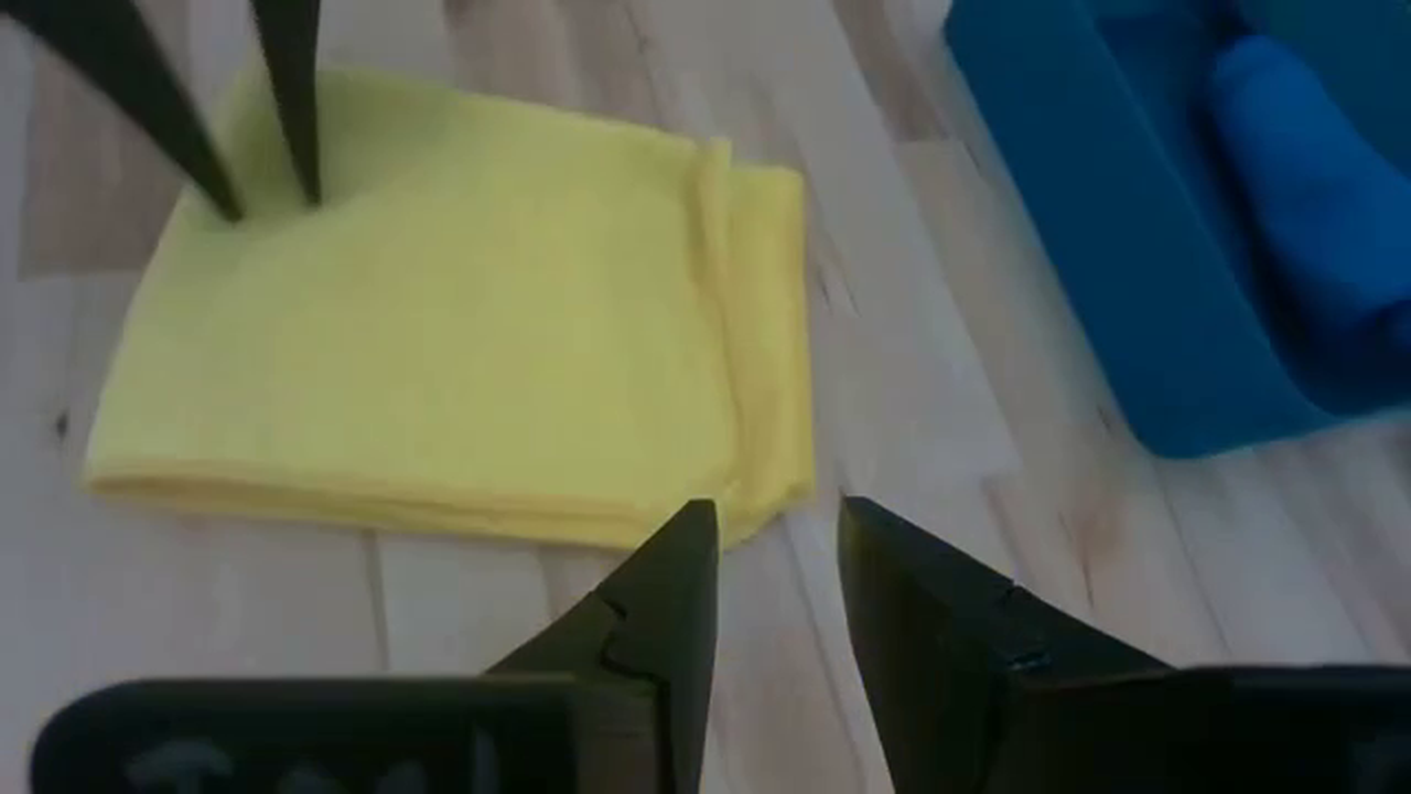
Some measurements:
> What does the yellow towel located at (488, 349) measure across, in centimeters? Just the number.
19.7
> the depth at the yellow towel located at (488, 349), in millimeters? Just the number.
216
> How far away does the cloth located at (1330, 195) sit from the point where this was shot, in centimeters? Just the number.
29.6
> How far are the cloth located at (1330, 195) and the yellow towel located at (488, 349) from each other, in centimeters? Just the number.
34.4
